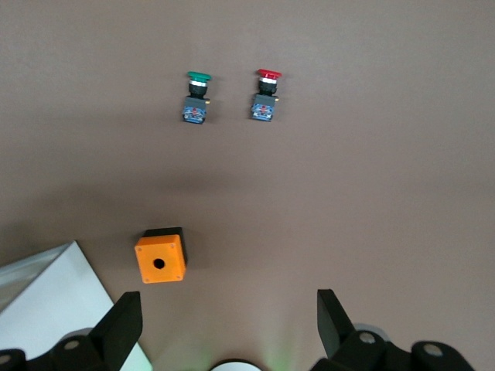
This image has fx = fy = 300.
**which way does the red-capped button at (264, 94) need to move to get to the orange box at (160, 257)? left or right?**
Left.

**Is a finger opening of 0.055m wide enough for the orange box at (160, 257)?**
No.

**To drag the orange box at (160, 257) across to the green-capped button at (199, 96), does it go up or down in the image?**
Up.

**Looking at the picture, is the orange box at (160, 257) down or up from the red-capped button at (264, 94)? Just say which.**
Down.

